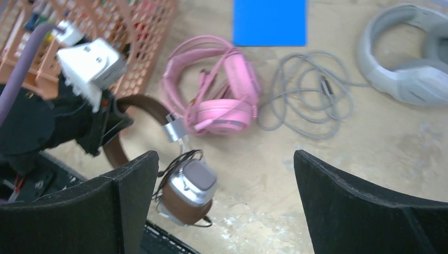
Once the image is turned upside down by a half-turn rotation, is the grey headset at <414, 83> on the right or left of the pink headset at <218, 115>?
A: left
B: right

A: left

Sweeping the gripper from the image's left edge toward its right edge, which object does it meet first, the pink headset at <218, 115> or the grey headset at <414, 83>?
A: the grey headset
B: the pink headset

B: the pink headset

